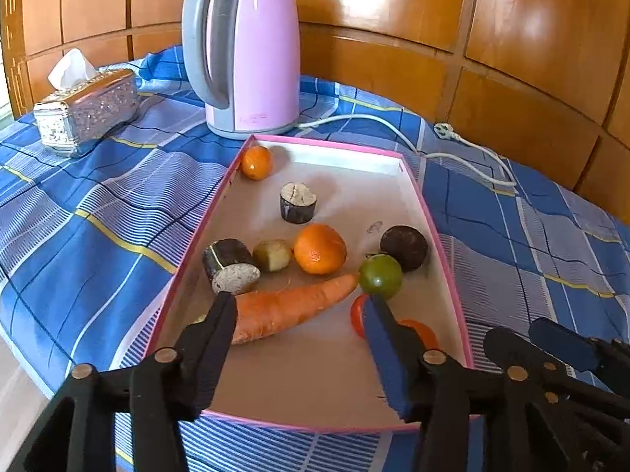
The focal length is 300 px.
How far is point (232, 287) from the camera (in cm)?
19.1
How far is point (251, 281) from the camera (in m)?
0.198
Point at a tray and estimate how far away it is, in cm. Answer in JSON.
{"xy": [310, 377], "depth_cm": 16.1}
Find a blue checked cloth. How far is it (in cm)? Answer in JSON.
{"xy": [69, 249], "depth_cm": 21.3}
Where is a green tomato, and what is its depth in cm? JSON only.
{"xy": [379, 272], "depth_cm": 19.6}
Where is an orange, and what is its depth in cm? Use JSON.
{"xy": [318, 249], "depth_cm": 20.7}
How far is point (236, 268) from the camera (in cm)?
18.6
